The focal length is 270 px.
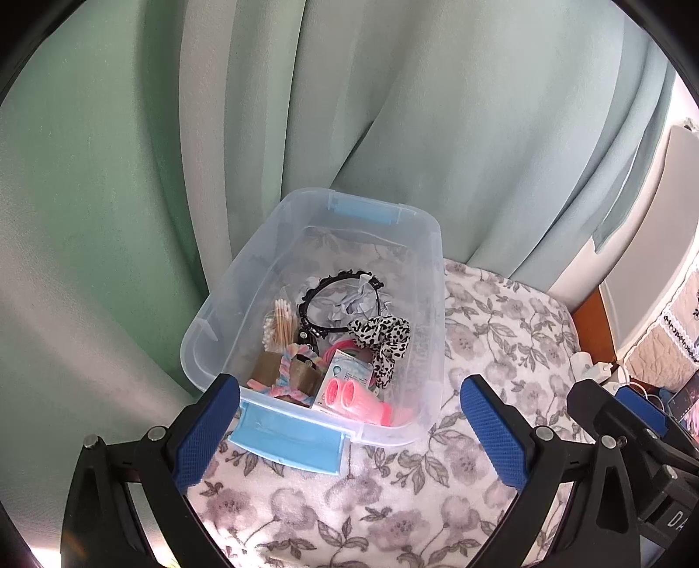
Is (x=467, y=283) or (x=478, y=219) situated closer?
(x=478, y=219)

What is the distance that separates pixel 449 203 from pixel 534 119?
0.215m

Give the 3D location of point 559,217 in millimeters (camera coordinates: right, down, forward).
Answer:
(389, -153, 364)

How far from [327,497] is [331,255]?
40.8cm

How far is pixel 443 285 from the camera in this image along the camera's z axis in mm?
264

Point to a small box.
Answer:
(345,376)

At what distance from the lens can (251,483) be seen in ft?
0.822

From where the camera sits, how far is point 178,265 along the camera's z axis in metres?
0.319

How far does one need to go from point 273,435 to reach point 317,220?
30.3 centimetres

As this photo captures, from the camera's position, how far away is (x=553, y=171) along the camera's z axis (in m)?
0.288

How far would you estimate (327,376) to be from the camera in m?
0.260

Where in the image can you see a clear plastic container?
(430, 271)

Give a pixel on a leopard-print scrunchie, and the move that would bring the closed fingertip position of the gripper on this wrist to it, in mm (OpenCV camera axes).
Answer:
(385, 337), offset (39, 4, 155)

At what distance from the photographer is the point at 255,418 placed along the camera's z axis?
0.194 m

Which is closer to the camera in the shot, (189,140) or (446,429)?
(189,140)

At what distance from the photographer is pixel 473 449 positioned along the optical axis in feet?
0.980

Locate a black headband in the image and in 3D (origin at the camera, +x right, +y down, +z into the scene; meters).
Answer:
(323, 293), at (-0.041, -0.012, 0.452)

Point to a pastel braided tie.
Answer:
(284,376)

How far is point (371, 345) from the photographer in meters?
0.301

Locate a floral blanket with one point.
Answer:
(494, 332)

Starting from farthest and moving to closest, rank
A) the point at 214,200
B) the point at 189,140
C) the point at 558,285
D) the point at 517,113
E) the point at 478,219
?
the point at 558,285
the point at 478,219
the point at 517,113
the point at 214,200
the point at 189,140

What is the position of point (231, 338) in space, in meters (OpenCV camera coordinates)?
(-0.119, 0.039, 0.253)

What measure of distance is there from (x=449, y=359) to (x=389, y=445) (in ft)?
0.870
